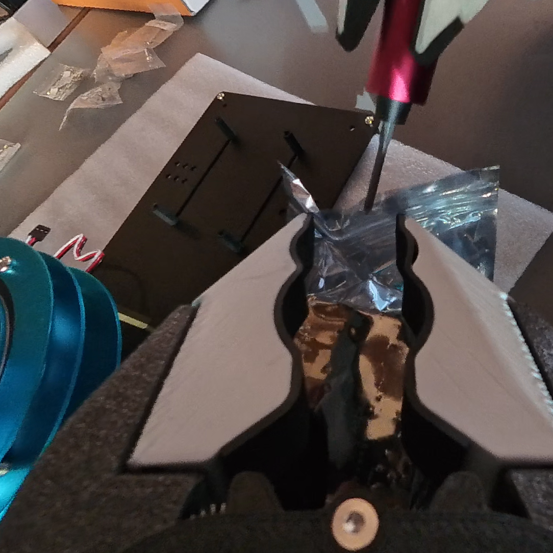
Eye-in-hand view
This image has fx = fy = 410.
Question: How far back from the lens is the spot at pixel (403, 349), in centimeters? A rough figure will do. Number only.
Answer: 16

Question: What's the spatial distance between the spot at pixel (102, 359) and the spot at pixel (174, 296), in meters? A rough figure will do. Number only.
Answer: 0.07

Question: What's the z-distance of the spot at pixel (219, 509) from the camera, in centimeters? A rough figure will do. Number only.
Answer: 7

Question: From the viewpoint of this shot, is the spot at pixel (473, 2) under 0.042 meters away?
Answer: No.

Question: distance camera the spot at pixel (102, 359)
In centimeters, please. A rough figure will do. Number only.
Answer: 17

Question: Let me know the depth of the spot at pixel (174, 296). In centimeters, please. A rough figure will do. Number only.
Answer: 23

